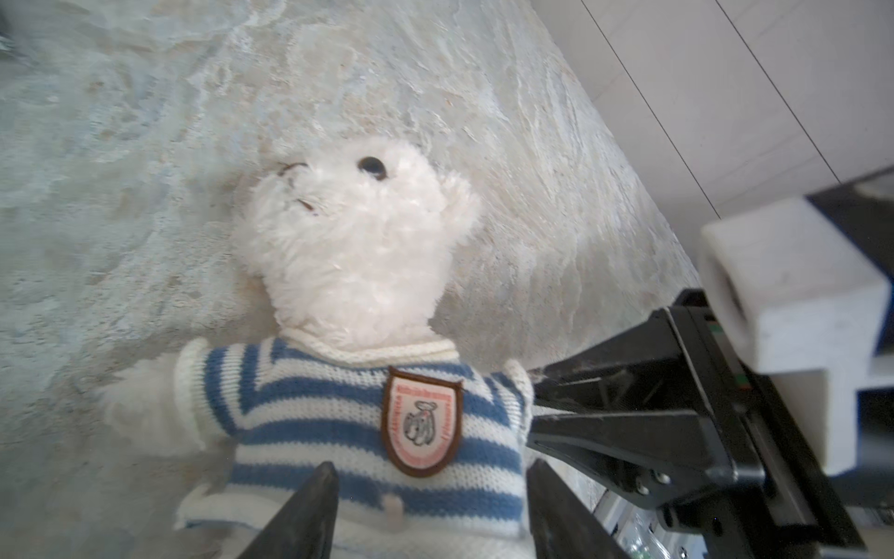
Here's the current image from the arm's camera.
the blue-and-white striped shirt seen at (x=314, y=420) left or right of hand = left
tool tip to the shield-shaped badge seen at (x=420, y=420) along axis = 2.7 cm
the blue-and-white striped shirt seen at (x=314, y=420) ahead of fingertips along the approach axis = 2.9 cm
